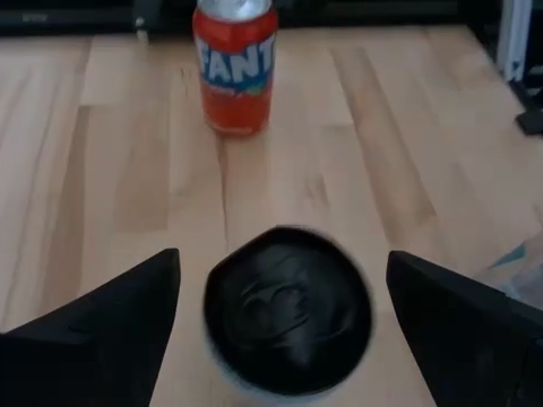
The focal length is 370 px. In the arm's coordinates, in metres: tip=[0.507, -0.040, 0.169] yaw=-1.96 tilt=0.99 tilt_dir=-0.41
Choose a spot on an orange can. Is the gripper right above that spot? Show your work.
Orange can: at (233, 23)
Spot straight below the gripper: (291, 285)
Gap right in the image ~ -0.029 m
Gap up in the image ~ 0.207 m
Image right, in the arm's axes = (cos(yaw), sin(yaw)) = (cos(-1.96), sin(-1.96)) = (-0.379, -0.925)
Image up, in the arm's axes = (-sin(yaw), cos(yaw)) = (0.925, -0.379)
Move = gap right * image right + gap up * image up = -0.029 * (-0.379, -0.925) + 0.207 * (0.925, -0.379) = (0.202, -0.052) m
Goal = tip + move = (0.507, -0.040) + (0.202, -0.052) = (0.709, -0.092) m
Distance to move = sqrt(0.202**2 + (-0.052)**2) = 0.209 m
Lined up (within 0.02 m)? 0.209 >= 0.02, so no
